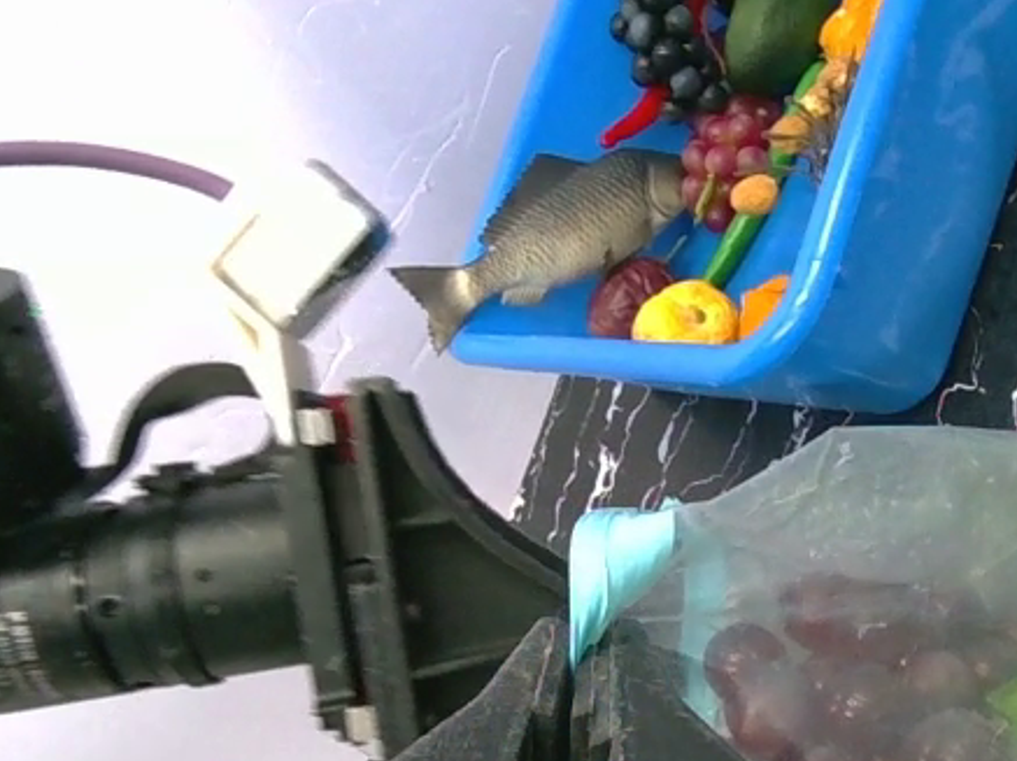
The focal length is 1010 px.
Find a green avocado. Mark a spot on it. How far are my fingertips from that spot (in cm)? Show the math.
Where the fingertips would meet: at (578, 639), depth ~ 14.9 cm
Green avocado: at (787, 1), depth ~ 55.9 cm
Ahead = object depth - fingertip depth = 55.9 - 14.9 = 41.0 cm
Right of the fingertips ~ 9.4 cm
Down from the fingertips ~ -30.7 cm
Distance = sqrt(ahead**2 + right**2 + down**2) = sqrt(41.0**2 + 9.4**2 + (-30.7)**2) = 52.1 cm
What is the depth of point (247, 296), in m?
0.261
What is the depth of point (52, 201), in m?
0.578
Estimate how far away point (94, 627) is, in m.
0.266
